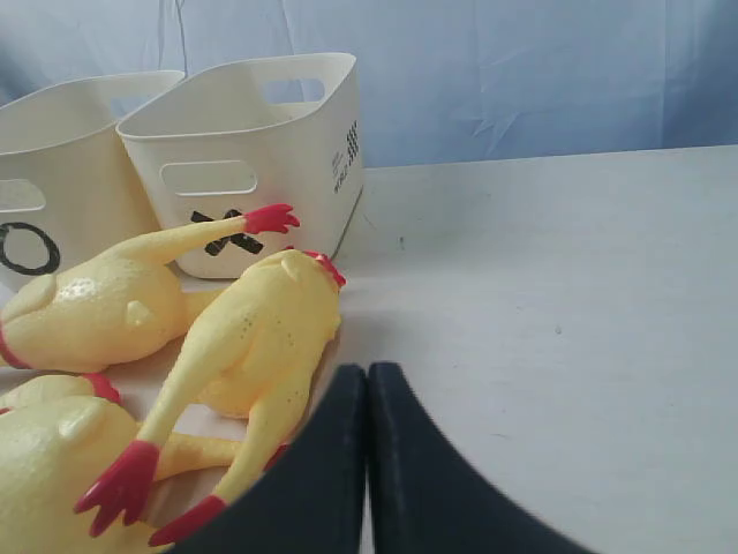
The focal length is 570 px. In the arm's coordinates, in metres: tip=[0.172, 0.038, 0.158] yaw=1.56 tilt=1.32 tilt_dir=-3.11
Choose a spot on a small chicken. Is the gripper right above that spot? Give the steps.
Small chicken: pixel (254, 334)
Going straight down, the gripper lands: below the image
Offset right in the image ≈ -0.079 m
Offset up in the image ≈ 0.163 m
Image right, in the arm's axes = (cos(yaw), sin(yaw)) = (cos(1.56), sin(1.56)) = (0.011, 1.000)
Image up, in the arm's axes = (-sin(yaw), cos(yaw)) = (-1.000, 0.011)
Move = offset right × image right + offset up × image up = -0.079 × (0.011, 1.000) + 0.163 × (-1.000, 0.011) = (-0.164, -0.077) m
Goal = tip + move = (0.172, 0.038) + (-0.164, -0.077) = (0.008, -0.039) m
Distance to move = √((-0.164)² + (-0.077)²) = 0.181 m
Lined up (within 0.02 m)? 0.181 ≥ 0.02, so no
